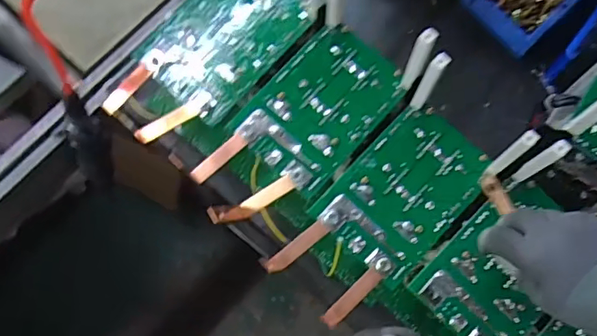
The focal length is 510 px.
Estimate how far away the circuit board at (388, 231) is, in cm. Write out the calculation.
Endpoints: (485, 153), (327, 322)
Physical size ≈ 22.4 cm
Size in pixels = √((485 − 327)² + (322 − 153)²) = 231 px
Distance from the camera = focal length × physical size / size in pixels = 510 × 22.4 / 231 = 49.5 cm
